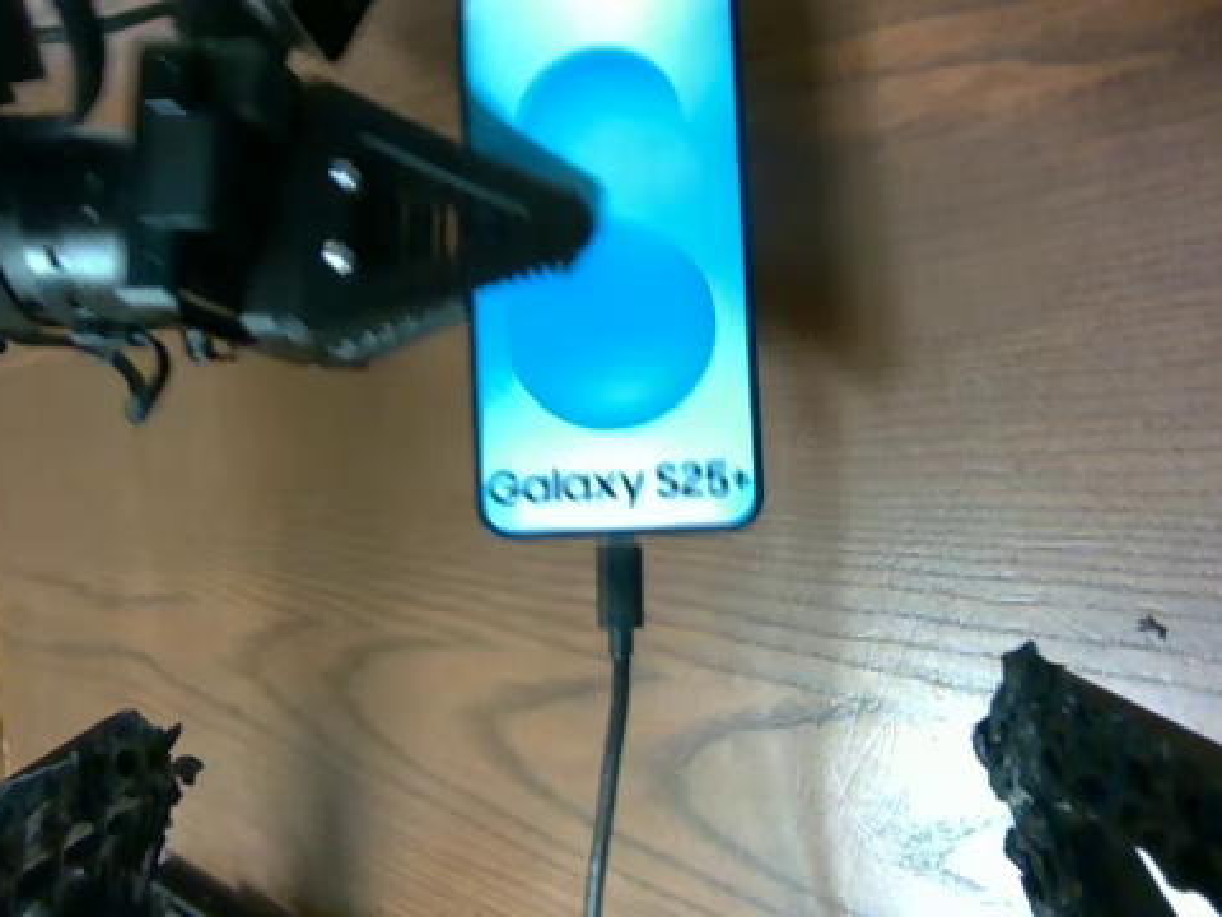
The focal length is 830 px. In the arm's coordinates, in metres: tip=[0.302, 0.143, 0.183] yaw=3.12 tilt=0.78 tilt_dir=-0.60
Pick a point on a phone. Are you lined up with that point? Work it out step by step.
Phone: at (617, 429)
Spot straight below the gripper: (964, 556)
Gap right in the image ≈ -0.062 m
Gap up in the image ≈ 0.038 m
Image right, in the arm's axes = (cos(yaw), sin(yaw)) = (cos(3.12), sin(3.12)) = (-1.000, 0.022)
Image up, in the arm's axes = (-sin(yaw), cos(yaw)) = (-0.022, -1.000)
Move = gap right * image right + gap up * image up = -0.062 * (-1.000, 0.022) + 0.038 * (-0.022, -1.000) = (0.061, -0.039) m
Goal = tip + move = (0.302, 0.143) + (0.061, -0.039) = (0.363, 0.104) m
Distance to move = sqrt(0.061^2 + (-0.039)^2) = 0.072 m
Lined up (within 0.02 m)? 0.072 >= 0.02, so no
